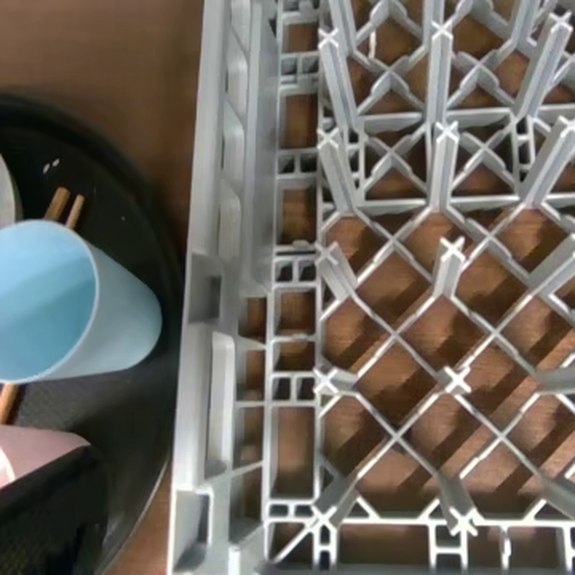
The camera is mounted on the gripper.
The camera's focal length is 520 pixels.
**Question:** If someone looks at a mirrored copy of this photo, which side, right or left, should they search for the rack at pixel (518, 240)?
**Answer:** left

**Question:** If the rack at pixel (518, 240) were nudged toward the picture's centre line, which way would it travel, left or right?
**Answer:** left

